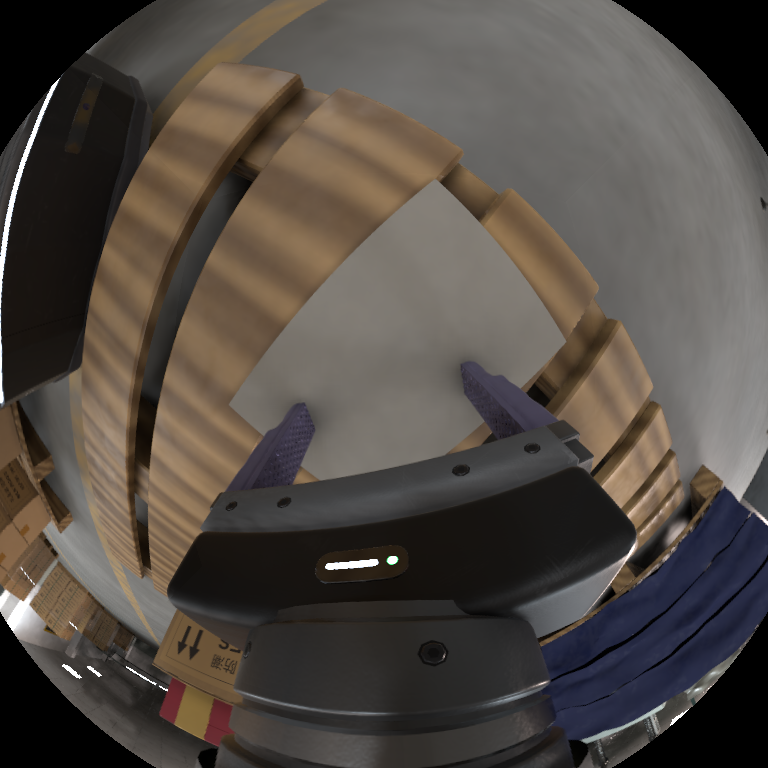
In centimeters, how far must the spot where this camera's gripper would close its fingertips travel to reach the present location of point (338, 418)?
3.7

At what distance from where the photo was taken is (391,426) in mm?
193

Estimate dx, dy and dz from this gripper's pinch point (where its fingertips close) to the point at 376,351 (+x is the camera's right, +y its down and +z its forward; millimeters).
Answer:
(-5, -31, -11)

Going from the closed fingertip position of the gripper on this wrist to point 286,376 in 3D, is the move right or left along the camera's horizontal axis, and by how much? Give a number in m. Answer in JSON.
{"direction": "left", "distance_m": 0.068}

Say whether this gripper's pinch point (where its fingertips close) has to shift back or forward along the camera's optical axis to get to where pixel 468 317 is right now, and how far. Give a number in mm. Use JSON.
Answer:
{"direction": "back", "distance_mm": 19}

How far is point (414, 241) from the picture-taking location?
0.150m

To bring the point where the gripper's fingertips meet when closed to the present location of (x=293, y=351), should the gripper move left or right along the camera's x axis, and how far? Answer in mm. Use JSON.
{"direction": "left", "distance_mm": 61}

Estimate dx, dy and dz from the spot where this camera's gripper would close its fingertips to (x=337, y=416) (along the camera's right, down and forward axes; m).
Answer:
(-0.034, 0.013, 0.004)

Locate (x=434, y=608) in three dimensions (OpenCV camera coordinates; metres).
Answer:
(0.008, 0.035, 0.031)

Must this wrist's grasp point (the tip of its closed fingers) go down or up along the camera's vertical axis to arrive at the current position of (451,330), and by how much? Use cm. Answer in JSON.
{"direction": "up", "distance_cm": 4.5}

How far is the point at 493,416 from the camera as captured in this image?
0.415 ft

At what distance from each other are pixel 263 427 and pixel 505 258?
21.4cm

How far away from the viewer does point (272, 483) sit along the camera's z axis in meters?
0.115

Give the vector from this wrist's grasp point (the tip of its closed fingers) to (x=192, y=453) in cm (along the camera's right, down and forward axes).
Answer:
(-18.4, 5.6, 2.1)

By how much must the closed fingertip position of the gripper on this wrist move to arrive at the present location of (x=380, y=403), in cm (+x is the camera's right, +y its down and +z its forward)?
(-0.3, 0.3, 0.1)

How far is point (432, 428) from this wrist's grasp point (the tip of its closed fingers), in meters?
0.042

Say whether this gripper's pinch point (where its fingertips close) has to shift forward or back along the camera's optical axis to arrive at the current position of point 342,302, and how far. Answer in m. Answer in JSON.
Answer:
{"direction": "back", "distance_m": 0.022}

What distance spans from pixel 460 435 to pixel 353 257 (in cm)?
14.7

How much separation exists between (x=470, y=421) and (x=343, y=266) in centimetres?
14.0

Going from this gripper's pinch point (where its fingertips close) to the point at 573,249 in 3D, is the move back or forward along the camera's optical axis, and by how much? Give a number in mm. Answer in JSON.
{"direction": "forward", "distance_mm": 72}
